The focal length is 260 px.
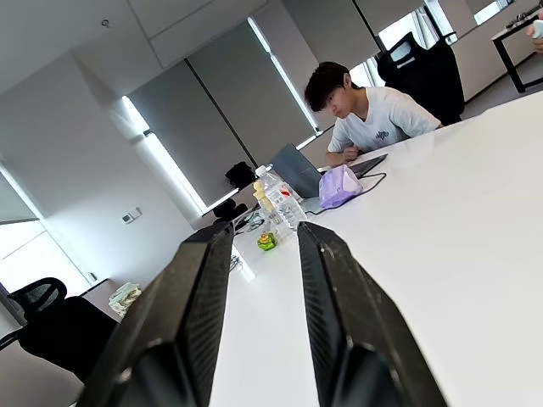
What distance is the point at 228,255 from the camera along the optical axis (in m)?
0.089

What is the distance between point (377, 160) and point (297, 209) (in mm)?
398

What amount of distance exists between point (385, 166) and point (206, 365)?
878mm

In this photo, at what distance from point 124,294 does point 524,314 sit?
32.08 inches

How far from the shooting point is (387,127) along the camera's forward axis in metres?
1.185

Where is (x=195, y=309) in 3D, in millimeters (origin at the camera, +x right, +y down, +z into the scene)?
(-18, 21, 59)

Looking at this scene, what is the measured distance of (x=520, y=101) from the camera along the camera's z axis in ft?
1.917

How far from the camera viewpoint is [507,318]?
0.642 ft

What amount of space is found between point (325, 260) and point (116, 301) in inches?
31.95

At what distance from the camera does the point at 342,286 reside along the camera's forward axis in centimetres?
6.2

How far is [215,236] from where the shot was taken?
79mm

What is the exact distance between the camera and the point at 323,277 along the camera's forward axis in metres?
0.066

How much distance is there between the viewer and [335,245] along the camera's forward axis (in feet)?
0.243

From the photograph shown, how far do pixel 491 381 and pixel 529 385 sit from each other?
2.0cm

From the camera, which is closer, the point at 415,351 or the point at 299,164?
the point at 415,351

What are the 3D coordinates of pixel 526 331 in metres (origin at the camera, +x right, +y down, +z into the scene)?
(0.179, 0.080, 0.179)

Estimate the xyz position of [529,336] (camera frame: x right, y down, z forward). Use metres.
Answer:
(0.178, 0.082, 0.175)

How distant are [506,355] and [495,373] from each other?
0.016 meters

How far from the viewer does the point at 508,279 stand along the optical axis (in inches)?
8.78
